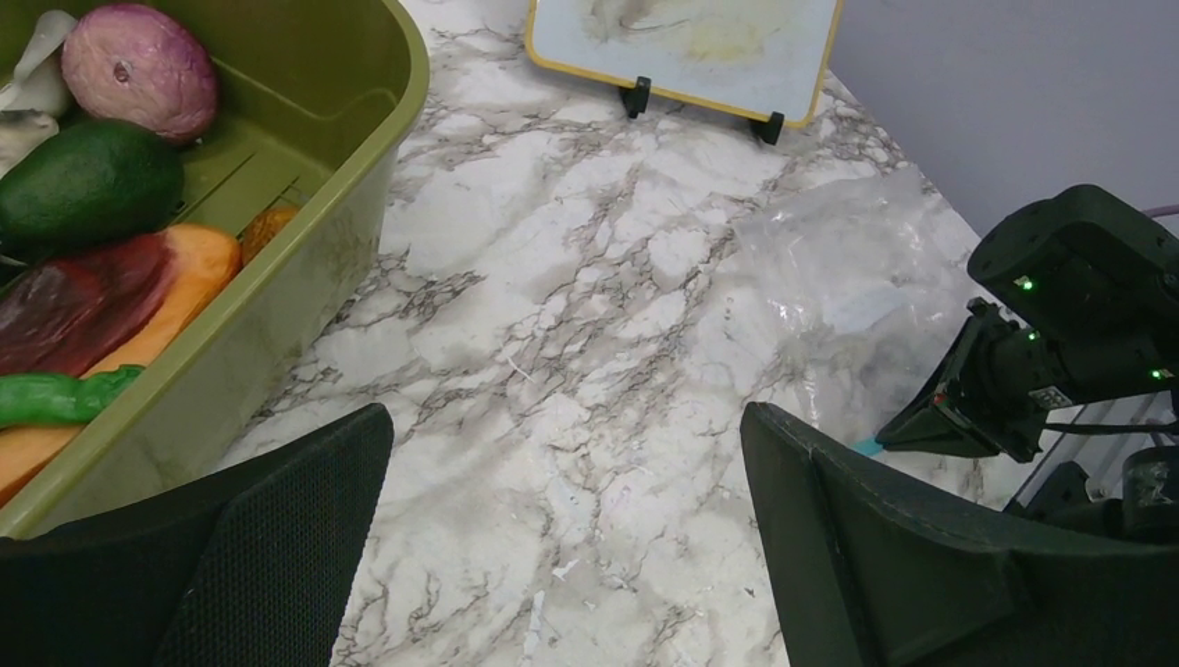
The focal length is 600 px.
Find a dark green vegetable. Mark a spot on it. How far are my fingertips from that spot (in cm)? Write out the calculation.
Where the fingertips would meet: pixel (565, 416), depth ~ 14.9 cm
Dark green vegetable: pixel (46, 399), depth ~ 25.1 cm
Forward = object depth - fingertip depth = 25.1 - 14.9 = 10.2 cm
Right of the fingertips ~ -22.4 cm
Down from the fingertips ~ 0.6 cm
Distance = sqrt(forward**2 + right**2 + down**2) = sqrt(10.2**2 + (-22.4)**2 + 0.6**2) = 24.6 cm
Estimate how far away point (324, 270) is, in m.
0.286
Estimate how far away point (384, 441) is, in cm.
14.4
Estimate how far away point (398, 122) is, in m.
0.261
